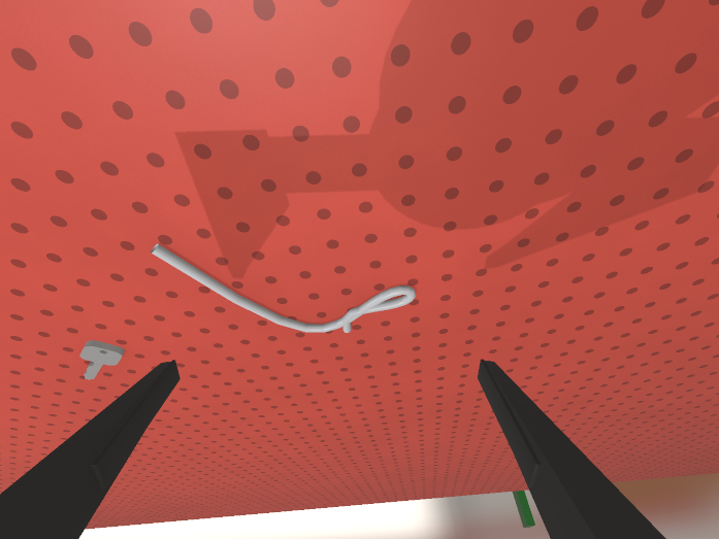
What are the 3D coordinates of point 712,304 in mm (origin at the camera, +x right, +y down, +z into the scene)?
(206, 21, 201)

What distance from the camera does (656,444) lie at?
437 millimetres

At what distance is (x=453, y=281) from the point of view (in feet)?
0.563

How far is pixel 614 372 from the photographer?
0.265 m

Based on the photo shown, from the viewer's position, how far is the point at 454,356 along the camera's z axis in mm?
230

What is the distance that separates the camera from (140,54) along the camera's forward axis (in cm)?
9.1

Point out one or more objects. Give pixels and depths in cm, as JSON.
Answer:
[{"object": "key", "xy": [100, 357], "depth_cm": 19.7}]

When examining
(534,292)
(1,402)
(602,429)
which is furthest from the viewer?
(602,429)

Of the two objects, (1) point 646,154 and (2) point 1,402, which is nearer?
(1) point 646,154

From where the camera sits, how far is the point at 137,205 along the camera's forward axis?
0.127 metres

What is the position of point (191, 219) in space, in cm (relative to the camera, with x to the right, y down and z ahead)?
(-6.6, -2.0, 13.3)

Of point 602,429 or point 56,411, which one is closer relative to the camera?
point 56,411

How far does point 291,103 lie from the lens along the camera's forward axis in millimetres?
103

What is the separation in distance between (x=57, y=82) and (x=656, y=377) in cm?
39.7

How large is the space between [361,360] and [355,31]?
0.184 meters

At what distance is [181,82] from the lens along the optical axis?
9.7 cm

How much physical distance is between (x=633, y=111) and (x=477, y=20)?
2.52 inches

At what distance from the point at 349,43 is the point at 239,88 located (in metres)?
0.034
